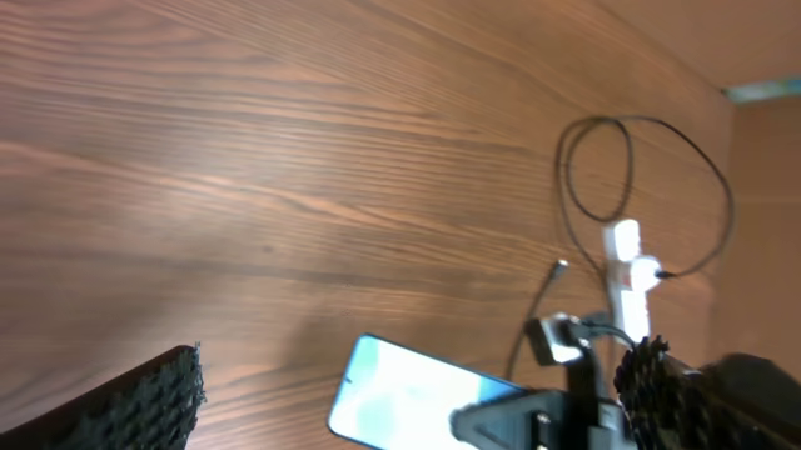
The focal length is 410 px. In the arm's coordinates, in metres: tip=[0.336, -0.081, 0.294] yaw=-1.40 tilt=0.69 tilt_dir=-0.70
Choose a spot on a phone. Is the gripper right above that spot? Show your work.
Phone: at (404, 388)
Going straight down, the gripper lands at: (213, 252)
Error right in the picture ≈ 0.114 m
Error up in the picture ≈ -0.096 m
Picture right, in the arm's axes = (cos(yaw), sin(yaw)) = (cos(-1.40), sin(-1.40)) = (0.170, -0.985)
Picture up, in the arm's axes = (-sin(yaw), cos(yaw)) = (0.985, 0.170)
Move = error right × picture right + error up × picture up = 0.114 × (0.170, -0.985) + (-0.096) × (0.985, 0.170) = (-0.075, -0.129) m
Target = tip + move = (0.336, -0.081) + (-0.075, -0.129) = (0.261, -0.210) m
Length of the move = √((-0.075)² + (-0.129)²) = 0.149 m
Lined up (within 0.02 m)? 0.149 ≥ 0.02, so no
